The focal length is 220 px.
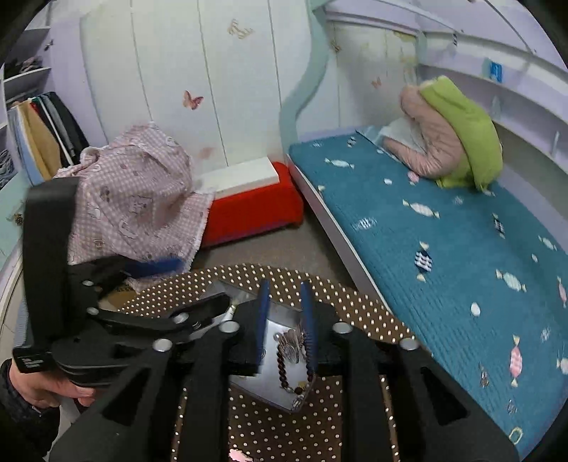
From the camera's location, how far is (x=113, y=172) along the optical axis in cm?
61.5

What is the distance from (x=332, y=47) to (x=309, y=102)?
42.5 cm

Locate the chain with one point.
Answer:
[289,342]

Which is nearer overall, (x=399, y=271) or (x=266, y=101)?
(x=399, y=271)

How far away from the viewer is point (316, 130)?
1.354m

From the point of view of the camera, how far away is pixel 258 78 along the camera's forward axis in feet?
3.456

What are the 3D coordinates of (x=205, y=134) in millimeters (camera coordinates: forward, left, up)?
(1196, 479, 597)

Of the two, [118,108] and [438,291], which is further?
[118,108]

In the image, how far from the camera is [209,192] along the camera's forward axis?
114.2 cm

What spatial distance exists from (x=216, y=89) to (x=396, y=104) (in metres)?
1.276

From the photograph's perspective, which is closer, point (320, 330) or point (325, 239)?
point (320, 330)

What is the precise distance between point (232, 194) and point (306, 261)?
21.73 inches

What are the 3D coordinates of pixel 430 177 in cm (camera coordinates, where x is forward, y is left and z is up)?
(90.5, -73.9, 27.2)

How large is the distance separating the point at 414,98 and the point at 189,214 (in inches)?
54.14

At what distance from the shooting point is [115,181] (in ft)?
2.012

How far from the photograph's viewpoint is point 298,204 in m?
1.274

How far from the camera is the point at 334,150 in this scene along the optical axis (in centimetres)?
123.8

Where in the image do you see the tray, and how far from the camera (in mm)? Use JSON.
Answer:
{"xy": [248, 382], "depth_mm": 203}

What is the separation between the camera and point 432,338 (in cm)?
42.1
